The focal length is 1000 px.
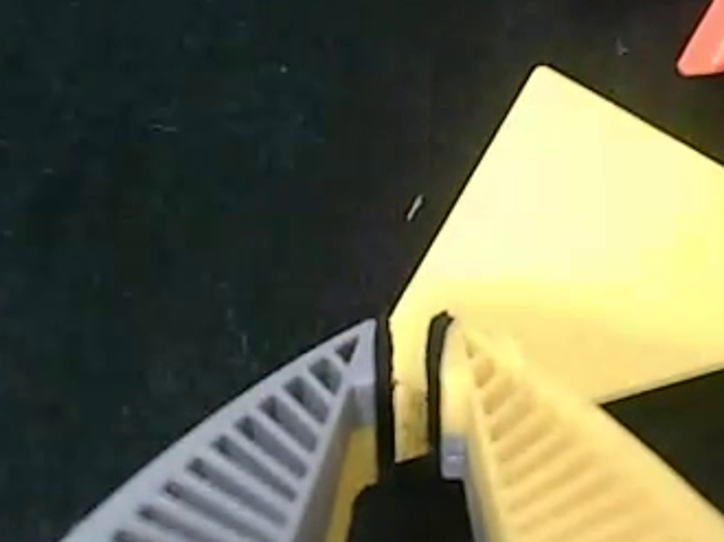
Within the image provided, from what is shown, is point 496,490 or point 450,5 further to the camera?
point 450,5

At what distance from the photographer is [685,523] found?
9.2cm

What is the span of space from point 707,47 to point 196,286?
8.0cm

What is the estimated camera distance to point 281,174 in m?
0.15

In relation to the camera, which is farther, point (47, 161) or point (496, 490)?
point (47, 161)

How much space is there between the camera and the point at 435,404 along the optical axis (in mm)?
131

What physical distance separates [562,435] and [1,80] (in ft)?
0.32

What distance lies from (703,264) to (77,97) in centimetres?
9.3

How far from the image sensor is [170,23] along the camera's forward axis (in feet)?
0.49

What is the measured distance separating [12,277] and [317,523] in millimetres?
67

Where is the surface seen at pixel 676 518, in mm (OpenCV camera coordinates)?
(29, 23, 93)

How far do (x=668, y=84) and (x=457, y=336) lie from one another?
5.4 centimetres

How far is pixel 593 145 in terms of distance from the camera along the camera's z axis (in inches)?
5.41

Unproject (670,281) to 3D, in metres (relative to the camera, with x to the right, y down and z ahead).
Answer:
(0.042, 0.002, 0.135)

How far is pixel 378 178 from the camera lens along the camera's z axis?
14.7cm

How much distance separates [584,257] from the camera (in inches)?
5.37

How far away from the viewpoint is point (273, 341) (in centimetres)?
14.5

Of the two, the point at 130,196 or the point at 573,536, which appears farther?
the point at 130,196

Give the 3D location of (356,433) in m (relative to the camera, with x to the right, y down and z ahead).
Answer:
(-0.001, 0.019, 0.117)

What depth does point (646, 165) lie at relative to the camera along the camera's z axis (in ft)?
0.45

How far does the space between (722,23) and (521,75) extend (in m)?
0.03
